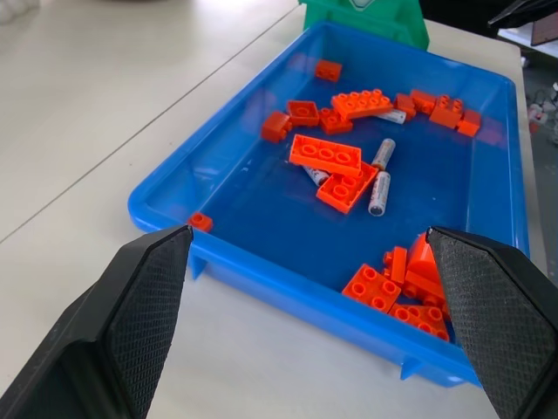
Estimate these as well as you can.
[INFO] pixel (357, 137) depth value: 34.8 cm.
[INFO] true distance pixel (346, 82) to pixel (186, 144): 26.3 cm.
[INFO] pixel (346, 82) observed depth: 41.9 cm.
